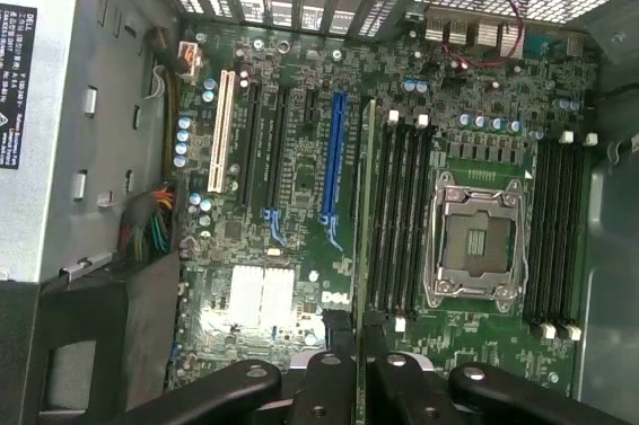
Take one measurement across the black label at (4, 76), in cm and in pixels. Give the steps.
Actual span ≈ 6.5 cm
Endpoints: (4, 5), (4, 168)
Span in pixels = 168 - 5 = 163 px
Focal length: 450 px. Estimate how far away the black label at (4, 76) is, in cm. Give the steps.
Depth = focal length * actual span / span in pixels = 450 * 6.5 / 163 = 17.9 cm
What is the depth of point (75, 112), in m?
0.188
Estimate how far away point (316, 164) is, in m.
0.330
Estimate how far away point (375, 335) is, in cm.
11.9
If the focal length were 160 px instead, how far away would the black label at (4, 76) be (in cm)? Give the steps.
Depth = focal length * actual span / span in pixels = 160 * 6.5 / 163 = 6.4 cm
